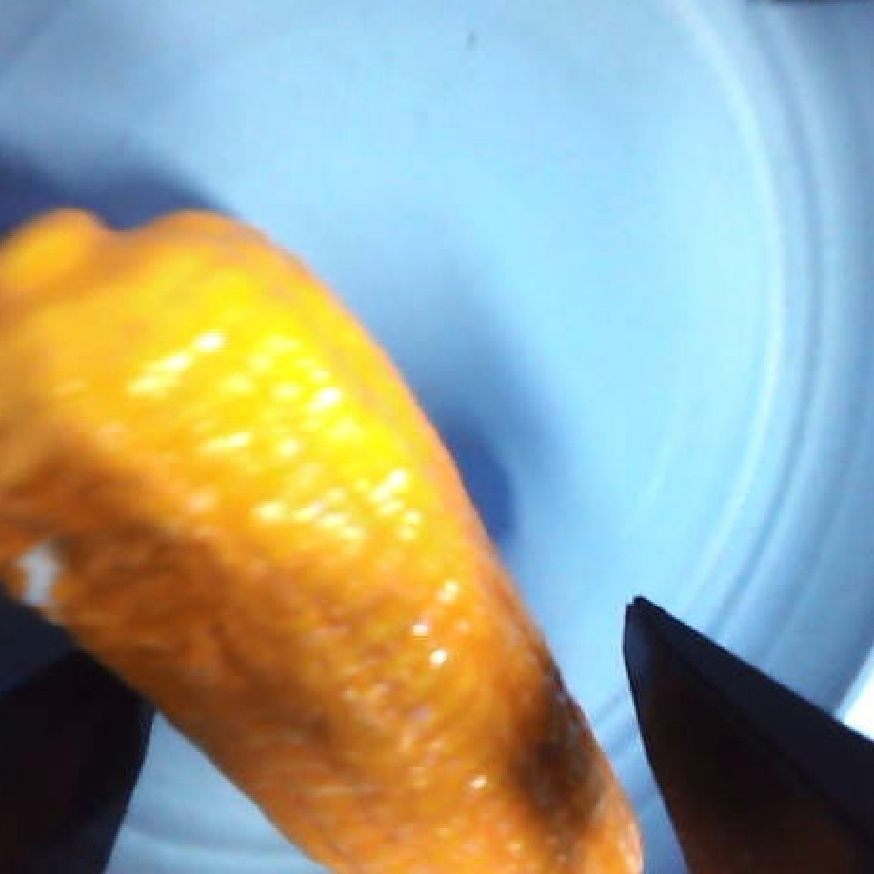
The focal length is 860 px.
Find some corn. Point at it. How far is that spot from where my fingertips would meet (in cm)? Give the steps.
Where the fingertips would meet: pixel (404, 625), depth ~ 12.3 cm
Corn: pixel (248, 532), depth ~ 8.6 cm
Forward = object depth - fingertip depth = 8.6 - 12.3 = -3.7 cm
Right of the fingertips ~ -1.6 cm
Down from the fingertips ~ -1.8 cm
Total distance = sqrt(forward**2 + right**2 + down**2) = sqrt((-3.7)**2 + (-1.6)**2 + (-1.8)**2) = 4.4 cm
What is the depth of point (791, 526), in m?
0.200
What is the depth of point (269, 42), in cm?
12.1
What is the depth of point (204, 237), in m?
0.089
